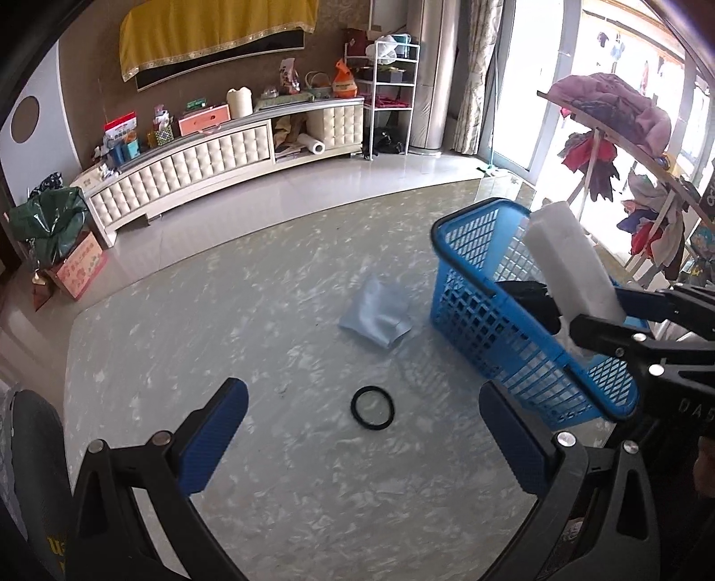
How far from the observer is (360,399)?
27.6 cm

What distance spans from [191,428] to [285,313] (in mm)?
282

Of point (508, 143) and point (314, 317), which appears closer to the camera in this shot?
point (314, 317)

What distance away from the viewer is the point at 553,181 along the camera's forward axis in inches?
57.34

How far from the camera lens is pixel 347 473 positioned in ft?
0.741

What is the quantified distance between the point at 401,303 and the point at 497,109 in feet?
6.899

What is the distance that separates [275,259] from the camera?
40.6cm

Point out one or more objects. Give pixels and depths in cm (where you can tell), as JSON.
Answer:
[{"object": "long white cabinet", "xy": [201, 161], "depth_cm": 114.2}, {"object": "pale blue folded cloth", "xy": [378, 320], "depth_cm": 33.1}, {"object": "marble table", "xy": [201, 322], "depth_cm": 32.8}, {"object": "wire shelf", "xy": [393, 75]}, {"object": "cardboard box", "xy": [75, 267]}, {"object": "basket", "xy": [491, 322], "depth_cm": 23.7}]

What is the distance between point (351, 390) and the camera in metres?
0.282

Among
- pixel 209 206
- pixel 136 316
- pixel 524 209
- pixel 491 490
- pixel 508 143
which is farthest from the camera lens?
pixel 508 143

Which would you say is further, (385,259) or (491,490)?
(385,259)

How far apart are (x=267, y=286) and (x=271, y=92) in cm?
139.1

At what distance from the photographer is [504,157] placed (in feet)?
5.650

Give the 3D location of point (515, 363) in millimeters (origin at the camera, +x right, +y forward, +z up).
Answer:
(150, 230, -62)

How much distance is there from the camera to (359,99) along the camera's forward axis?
1328 millimetres

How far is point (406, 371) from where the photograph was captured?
0.979ft

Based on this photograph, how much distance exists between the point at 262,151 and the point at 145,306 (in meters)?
1.299

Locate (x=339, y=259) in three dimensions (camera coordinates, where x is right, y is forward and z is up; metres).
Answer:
(-0.032, 0.409, 0.059)
